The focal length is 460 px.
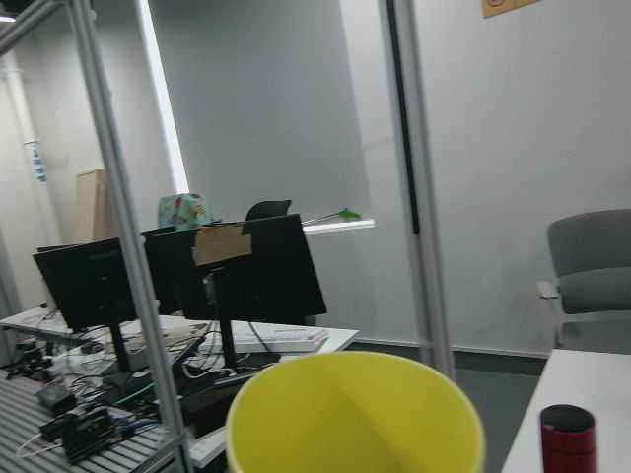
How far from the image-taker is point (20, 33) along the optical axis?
1.008 m

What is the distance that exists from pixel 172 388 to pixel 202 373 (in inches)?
13.47

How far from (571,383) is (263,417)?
110.9 cm

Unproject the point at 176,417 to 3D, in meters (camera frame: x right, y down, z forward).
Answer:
(-0.293, 0.379, 0.968)

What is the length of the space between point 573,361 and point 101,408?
3.848ft

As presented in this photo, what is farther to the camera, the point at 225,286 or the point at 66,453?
the point at 225,286

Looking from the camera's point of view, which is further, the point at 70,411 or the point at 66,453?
the point at 70,411

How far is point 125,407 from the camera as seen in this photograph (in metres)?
1.154

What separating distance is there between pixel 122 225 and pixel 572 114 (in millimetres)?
2254

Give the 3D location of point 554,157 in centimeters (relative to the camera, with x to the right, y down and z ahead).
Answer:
(124.1, -42.2, 237.6)

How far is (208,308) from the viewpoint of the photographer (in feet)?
4.920

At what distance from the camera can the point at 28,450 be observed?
1.039 m

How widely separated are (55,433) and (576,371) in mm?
1229

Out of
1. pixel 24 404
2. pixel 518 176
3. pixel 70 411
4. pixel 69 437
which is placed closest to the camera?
pixel 69 437

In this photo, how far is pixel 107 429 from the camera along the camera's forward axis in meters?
1.019

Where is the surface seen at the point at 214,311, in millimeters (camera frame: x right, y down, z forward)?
(-327, 238, 1481)

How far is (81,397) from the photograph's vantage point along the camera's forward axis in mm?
1260

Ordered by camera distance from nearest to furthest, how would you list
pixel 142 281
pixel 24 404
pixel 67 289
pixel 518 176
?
1. pixel 142 281
2. pixel 24 404
3. pixel 67 289
4. pixel 518 176

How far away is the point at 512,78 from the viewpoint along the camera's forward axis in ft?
7.821

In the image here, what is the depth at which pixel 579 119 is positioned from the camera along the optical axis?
7.485 ft

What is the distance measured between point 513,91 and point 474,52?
292 mm

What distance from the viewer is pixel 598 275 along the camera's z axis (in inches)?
83.65

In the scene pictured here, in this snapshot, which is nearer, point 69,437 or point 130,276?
point 130,276
